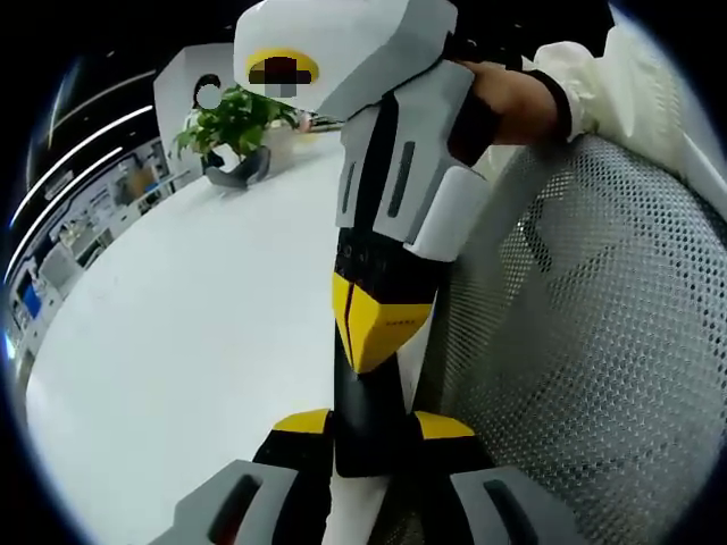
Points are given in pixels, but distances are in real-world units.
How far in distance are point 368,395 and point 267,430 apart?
0.074 metres

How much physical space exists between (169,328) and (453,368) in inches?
10.58

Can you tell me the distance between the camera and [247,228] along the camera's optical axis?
0.314 meters

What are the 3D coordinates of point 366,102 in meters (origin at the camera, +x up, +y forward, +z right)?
(0.086, 0.086, -0.004)

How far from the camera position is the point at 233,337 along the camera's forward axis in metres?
0.173

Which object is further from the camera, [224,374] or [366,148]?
[224,374]

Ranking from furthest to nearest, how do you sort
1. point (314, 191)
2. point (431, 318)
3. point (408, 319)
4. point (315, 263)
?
1. point (314, 191)
2. point (315, 263)
3. point (431, 318)
4. point (408, 319)

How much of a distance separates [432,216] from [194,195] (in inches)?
32.28

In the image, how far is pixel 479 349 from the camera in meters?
0.142

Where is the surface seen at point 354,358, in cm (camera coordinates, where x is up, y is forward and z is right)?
(-3.0, 10.4, -0.9)

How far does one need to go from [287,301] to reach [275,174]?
50.0 centimetres

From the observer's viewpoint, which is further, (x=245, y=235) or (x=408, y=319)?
(x=245, y=235)

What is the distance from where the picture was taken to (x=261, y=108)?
0.417 m

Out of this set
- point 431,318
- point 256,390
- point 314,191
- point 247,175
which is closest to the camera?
point 256,390

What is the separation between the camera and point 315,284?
21.4 centimetres

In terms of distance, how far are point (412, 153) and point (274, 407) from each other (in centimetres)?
15.5

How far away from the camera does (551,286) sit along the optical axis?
10.8cm

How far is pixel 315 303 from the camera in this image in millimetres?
196

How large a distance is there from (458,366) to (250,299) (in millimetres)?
187

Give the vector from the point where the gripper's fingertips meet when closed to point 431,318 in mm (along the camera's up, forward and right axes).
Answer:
(30, 47, 43)

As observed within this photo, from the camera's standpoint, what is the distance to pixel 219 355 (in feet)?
0.525

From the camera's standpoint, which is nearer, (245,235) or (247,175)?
(245,235)

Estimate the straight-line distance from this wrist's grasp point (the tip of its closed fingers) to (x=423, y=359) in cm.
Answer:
4.2

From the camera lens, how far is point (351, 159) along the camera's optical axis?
104mm

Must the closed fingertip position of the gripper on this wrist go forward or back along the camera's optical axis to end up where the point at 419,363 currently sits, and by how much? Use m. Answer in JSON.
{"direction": "forward", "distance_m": 0.022}

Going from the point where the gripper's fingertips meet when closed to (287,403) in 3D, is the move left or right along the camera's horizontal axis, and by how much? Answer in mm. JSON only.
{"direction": "left", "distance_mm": 53}

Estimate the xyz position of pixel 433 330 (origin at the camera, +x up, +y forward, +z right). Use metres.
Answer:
(-0.029, 0.168, 0.042)
